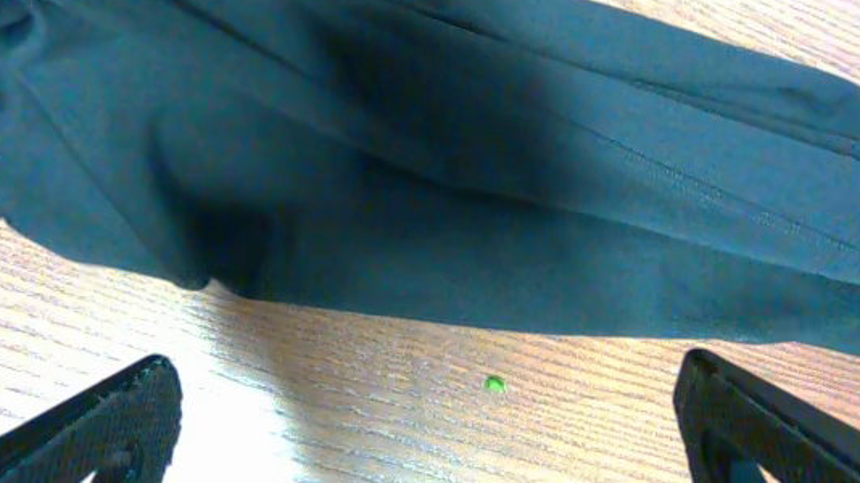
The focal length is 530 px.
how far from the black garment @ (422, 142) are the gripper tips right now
The gap is 12.8 cm.
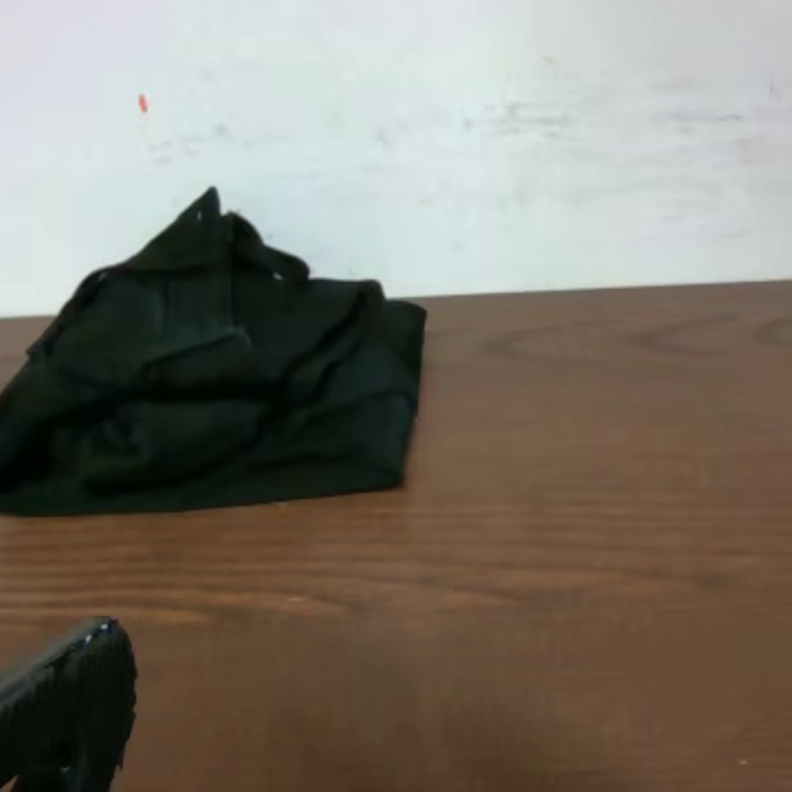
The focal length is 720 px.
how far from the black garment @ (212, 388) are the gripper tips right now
The gap is 31.1 cm.
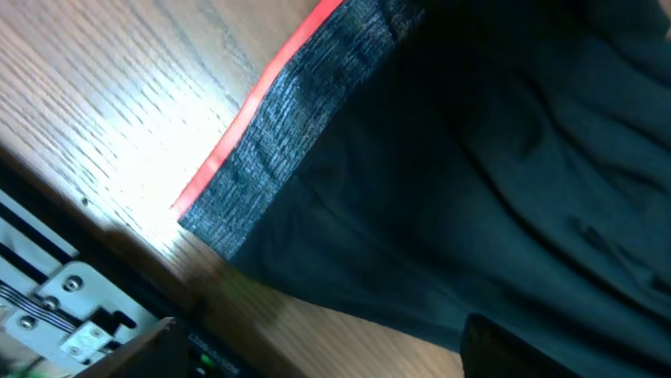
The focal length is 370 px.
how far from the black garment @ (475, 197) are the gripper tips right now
The gap is 17.6 cm.
